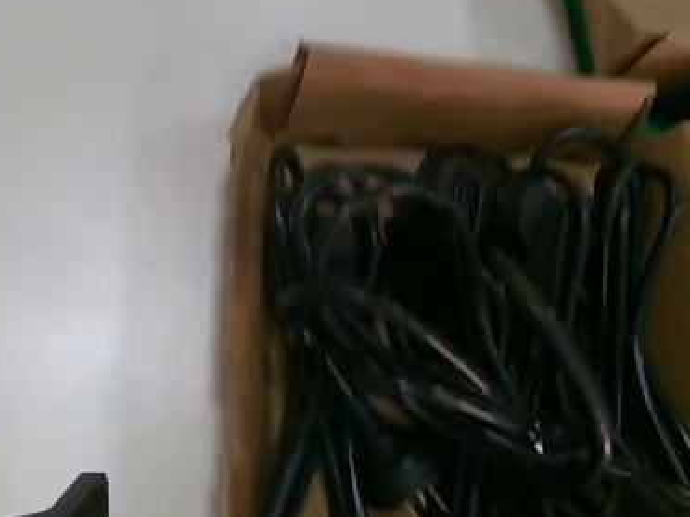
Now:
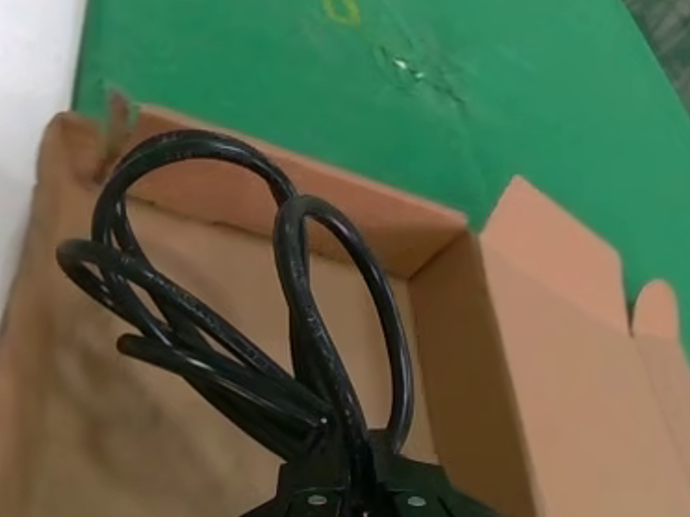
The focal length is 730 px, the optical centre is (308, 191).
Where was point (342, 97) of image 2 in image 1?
out of view
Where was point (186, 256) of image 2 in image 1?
out of view
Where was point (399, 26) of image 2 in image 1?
out of view
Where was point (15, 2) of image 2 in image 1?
out of view
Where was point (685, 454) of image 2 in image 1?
out of view
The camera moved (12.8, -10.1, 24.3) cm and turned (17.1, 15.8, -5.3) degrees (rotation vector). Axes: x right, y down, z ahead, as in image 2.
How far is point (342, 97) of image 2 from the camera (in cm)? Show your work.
In image 1: out of view, so can't triangulate
Depth by eye ≈ 46.8 cm
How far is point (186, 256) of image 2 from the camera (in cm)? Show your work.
In image 1: out of view, so can't triangulate
Depth by eye ≈ 32.8 cm
